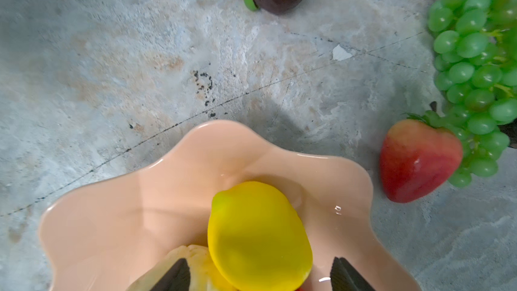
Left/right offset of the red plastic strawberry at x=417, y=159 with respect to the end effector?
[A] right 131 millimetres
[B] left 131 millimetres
A
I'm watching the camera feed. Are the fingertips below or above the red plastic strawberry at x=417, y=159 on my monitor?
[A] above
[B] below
B
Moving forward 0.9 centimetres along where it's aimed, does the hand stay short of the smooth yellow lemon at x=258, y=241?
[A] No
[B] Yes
B
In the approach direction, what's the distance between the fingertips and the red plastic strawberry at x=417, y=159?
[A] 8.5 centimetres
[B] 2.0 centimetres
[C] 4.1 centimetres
A
